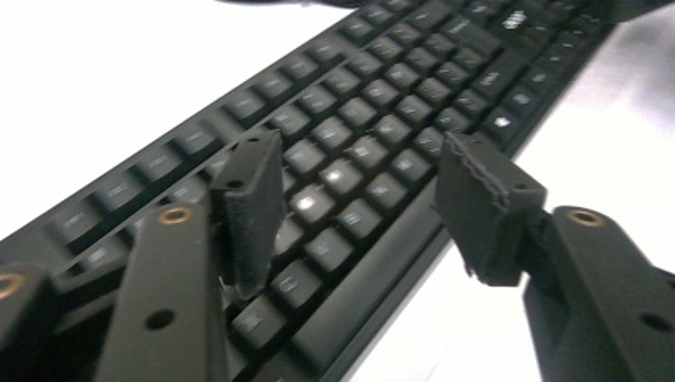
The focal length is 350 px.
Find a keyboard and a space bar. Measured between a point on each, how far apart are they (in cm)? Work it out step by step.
Keyboard: pixel (421, 69), depth ≈ 19.2 cm
Space bar: pixel (322, 338), depth ≈ 12.6 cm
Gap across the image ≈ 13.2 cm
Depth gap = 19.2 - 12.6 = 6.6 cm
Straight-line distance = √(gap across the image² + depth gap²) = √(13.2² + 6.6²) = 14.8 cm
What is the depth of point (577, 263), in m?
0.063
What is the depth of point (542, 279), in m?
0.077
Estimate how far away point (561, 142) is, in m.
0.207
